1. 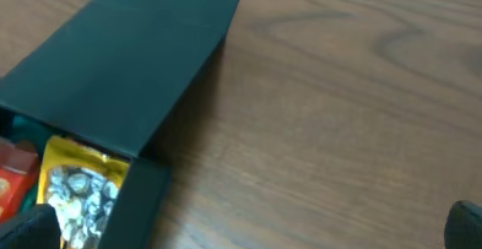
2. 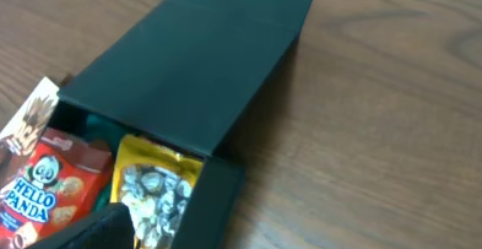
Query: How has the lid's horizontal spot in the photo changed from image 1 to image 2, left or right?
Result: right
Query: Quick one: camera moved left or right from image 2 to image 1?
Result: right
